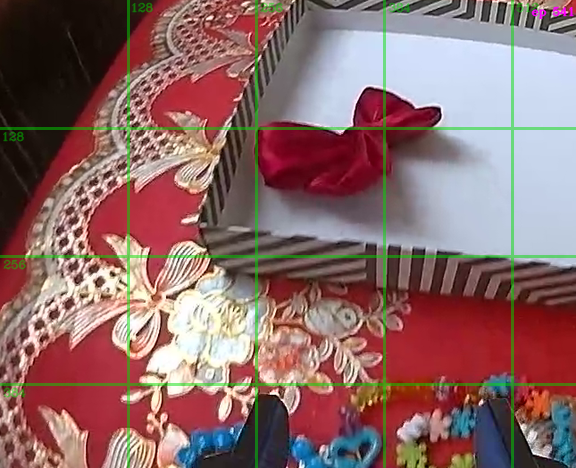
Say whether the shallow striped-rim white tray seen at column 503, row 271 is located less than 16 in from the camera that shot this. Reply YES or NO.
YES.

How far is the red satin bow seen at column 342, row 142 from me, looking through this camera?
11.4 in.

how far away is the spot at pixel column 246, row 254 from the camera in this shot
10.1 in.

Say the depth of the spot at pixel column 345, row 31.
15.5 in.

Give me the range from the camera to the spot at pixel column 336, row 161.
11.0 in.

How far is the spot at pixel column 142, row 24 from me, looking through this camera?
17.5 in.

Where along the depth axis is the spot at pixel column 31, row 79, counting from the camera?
19.0 in.

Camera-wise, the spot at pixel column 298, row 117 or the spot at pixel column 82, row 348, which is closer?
The spot at pixel column 82, row 348.

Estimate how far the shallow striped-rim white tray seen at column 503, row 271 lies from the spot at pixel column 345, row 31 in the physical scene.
9.6 in.

